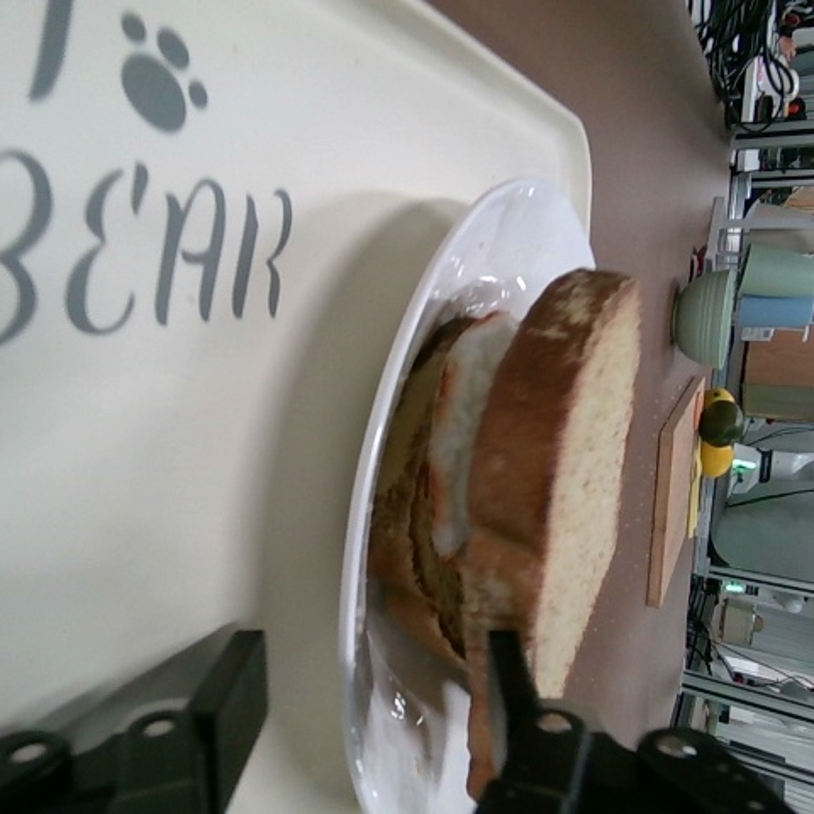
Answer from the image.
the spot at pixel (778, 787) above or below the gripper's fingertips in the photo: Below.
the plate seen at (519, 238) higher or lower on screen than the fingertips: Higher.
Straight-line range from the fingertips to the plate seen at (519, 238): 6 inches.
